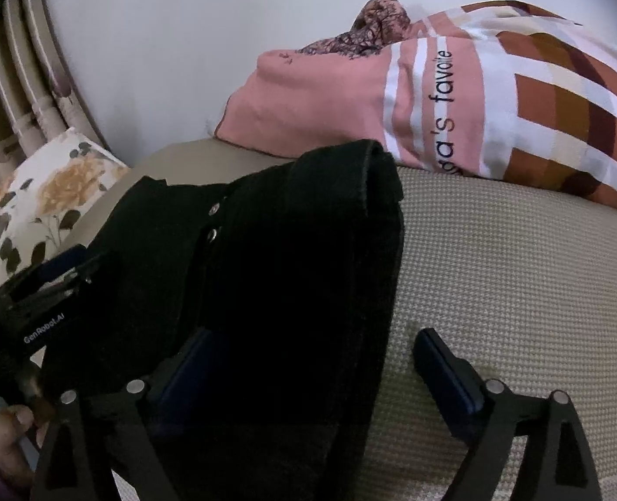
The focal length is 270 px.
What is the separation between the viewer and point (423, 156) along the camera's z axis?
0.552ft

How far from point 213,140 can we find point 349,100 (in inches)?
11.28

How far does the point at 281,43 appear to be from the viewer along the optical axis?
0.318 m

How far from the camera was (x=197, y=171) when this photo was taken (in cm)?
31.5

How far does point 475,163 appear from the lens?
0.150 m

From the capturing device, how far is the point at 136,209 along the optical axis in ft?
0.644

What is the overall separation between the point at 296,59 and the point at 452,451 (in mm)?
301

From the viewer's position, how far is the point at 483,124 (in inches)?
5.10

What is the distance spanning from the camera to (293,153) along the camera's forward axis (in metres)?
0.247

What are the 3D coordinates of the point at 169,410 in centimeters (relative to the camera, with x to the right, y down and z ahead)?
(-4.0, 4.5, 5.8)

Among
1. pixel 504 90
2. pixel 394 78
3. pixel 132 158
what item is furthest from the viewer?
pixel 132 158

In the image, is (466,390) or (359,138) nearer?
(466,390)

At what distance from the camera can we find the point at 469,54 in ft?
0.412

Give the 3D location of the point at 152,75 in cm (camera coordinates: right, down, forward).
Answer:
(-35.3, -39.2, 42.6)

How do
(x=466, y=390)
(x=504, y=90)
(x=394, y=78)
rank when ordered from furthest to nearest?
(x=394, y=78), (x=504, y=90), (x=466, y=390)

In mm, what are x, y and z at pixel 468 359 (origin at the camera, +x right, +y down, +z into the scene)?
(71, 49, 96)

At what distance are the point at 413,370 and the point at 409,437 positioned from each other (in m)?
0.031

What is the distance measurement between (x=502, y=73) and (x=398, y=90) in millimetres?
78

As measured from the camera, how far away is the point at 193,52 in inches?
14.39

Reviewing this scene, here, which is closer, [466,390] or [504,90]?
[466,390]

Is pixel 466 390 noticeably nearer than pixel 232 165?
Yes

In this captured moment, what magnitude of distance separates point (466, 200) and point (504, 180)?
0.042 meters

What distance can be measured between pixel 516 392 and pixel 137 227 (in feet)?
0.863
